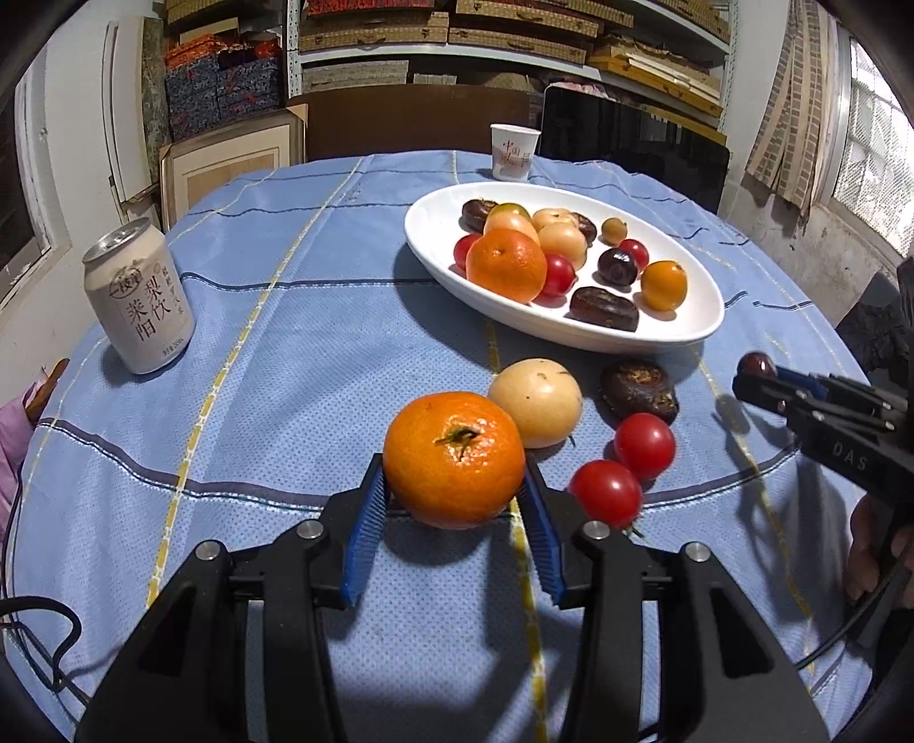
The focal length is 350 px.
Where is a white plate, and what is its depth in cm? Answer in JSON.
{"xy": [433, 225], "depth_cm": 25.9}
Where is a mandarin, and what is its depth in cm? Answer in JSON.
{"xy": [455, 463], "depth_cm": 9.3}
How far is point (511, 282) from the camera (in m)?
0.183
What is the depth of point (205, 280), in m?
0.230
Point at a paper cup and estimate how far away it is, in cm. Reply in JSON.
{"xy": [512, 143], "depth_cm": 40.2}
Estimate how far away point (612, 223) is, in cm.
29.3
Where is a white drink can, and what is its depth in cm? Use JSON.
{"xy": [163, 328], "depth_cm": 16.1}
